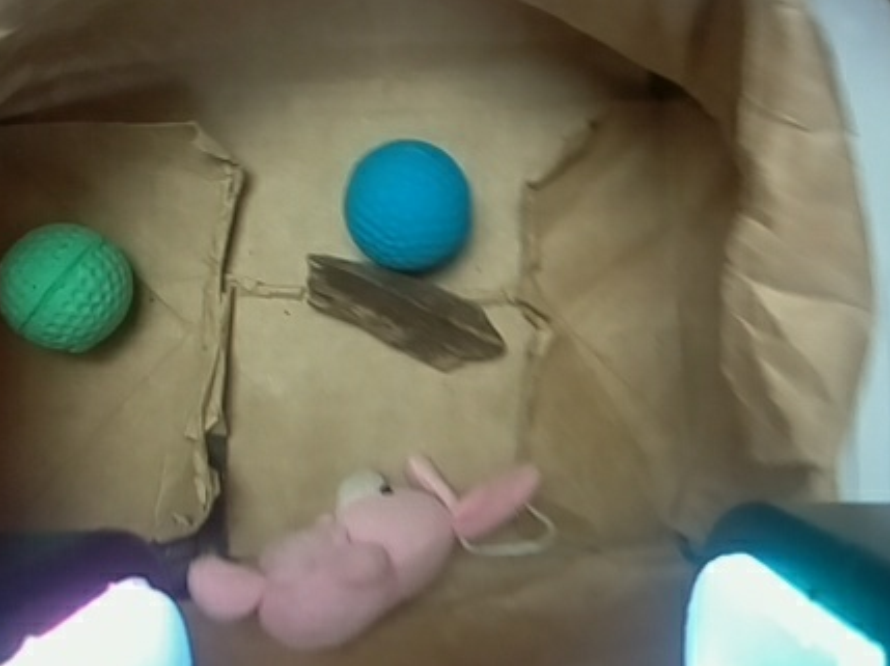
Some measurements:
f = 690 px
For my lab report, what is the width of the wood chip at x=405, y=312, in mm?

24

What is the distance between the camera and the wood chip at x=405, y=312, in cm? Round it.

22

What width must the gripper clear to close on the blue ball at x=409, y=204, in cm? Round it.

4

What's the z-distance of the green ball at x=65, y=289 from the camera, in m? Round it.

0.20

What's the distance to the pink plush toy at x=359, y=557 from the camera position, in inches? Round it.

8

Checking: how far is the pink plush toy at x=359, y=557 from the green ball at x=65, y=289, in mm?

118

